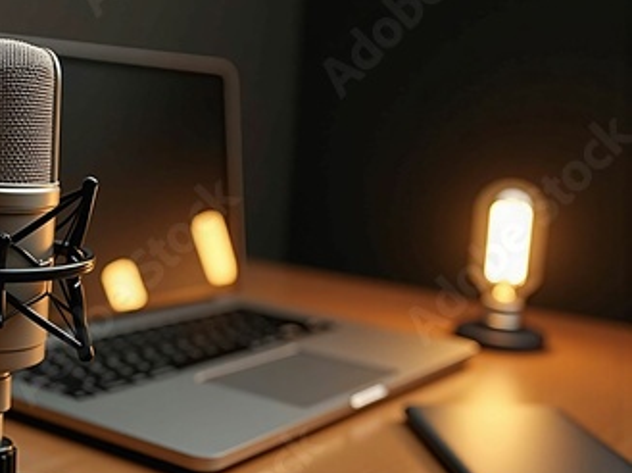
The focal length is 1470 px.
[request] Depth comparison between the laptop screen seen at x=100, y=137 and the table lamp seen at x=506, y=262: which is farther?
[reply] The table lamp
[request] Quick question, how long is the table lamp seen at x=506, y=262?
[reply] 14 cm
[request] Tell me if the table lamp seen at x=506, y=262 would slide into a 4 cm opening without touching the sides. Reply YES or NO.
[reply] NO
